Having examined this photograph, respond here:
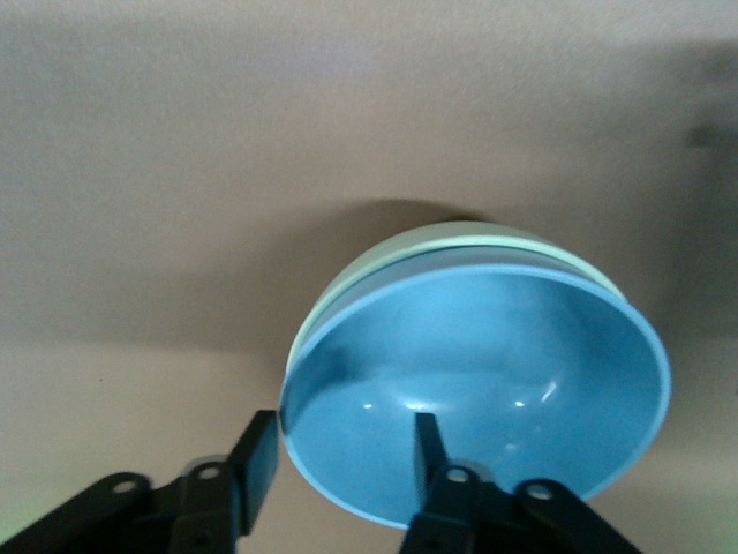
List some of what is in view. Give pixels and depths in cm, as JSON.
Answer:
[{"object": "blue bowl", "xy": [484, 381], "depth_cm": 20.4}, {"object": "pale green bowl", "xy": [381, 260], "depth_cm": 14.5}]

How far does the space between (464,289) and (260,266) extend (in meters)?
0.091

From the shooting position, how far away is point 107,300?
0.211 meters

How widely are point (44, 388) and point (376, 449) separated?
0.604 feet

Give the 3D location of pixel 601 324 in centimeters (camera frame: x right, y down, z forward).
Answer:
(8.5, 1.6, 16.5)

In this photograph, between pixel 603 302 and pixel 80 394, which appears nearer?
pixel 603 302

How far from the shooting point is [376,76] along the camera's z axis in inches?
6.43

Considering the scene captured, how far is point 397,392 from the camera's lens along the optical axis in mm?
207

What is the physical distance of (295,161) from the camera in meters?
0.178

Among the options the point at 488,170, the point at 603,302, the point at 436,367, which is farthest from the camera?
the point at 436,367

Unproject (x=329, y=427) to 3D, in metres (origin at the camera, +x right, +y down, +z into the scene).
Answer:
(-0.018, 0.060, 0.183)

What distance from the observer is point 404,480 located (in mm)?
198

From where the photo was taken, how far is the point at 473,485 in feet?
0.367

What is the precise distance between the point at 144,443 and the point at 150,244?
0.133m

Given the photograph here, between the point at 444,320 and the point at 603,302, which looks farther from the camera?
the point at 444,320

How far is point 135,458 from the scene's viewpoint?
26.6cm

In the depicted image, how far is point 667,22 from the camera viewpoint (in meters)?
0.155

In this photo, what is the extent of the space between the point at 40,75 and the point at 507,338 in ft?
0.686
